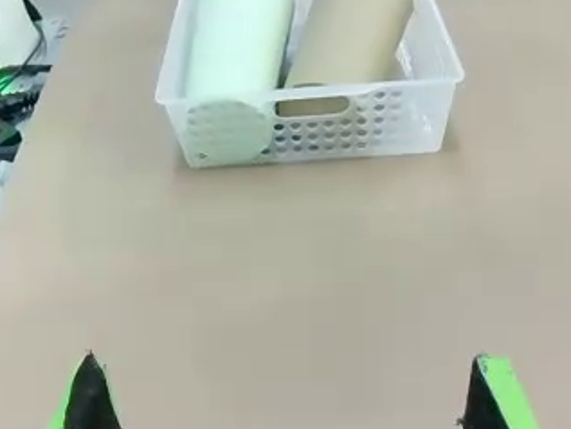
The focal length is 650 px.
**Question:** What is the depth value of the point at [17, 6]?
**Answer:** Around 87.6 centimetres

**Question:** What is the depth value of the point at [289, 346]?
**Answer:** Around 36.7 centimetres

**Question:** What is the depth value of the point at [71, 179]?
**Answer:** Around 49.2 centimetres

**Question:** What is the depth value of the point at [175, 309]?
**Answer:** Around 39.3 centimetres

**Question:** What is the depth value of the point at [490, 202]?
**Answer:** Around 43.9 centimetres

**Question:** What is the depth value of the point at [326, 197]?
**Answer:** Around 45.6 centimetres

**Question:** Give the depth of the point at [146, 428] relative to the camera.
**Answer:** Around 33.4 centimetres

